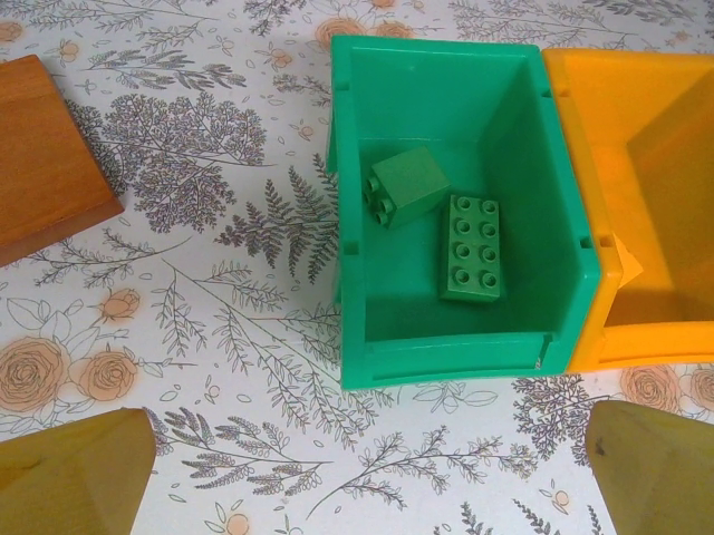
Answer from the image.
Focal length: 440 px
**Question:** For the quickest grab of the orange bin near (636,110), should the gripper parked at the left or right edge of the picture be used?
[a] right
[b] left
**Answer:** [a] right

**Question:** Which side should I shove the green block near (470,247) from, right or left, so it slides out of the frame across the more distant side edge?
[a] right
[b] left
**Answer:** [a] right

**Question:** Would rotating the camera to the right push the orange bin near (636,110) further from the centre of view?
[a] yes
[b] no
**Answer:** [b] no

